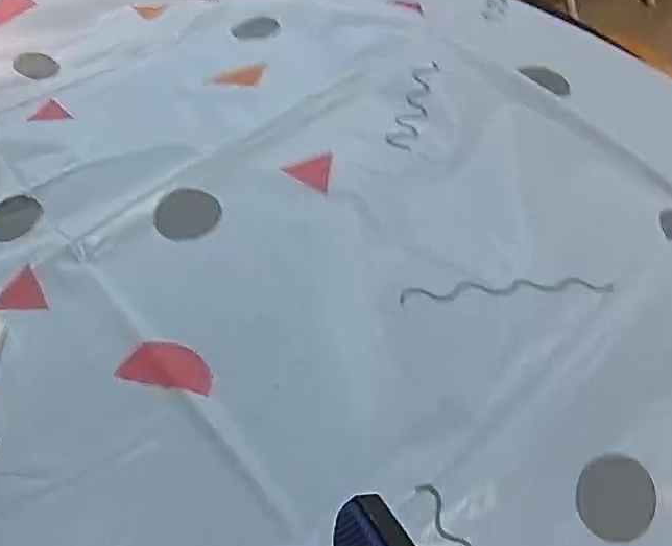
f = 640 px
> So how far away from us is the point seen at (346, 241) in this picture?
27.7 centimetres
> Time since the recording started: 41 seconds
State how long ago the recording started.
41 seconds
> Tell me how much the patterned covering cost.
Can't tell from the photo.
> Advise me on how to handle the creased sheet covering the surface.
Lift it gently by its edges and smooth it flat without pulling hard, so it doesn't tear.
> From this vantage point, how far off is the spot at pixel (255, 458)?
21.4 centimetres
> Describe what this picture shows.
A creased white covering decorated with grey circles, wavy lines and red and orange shapes is spread over a surface, with part of a dark object poking in at the bottom edge.
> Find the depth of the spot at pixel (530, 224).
27.9 centimetres
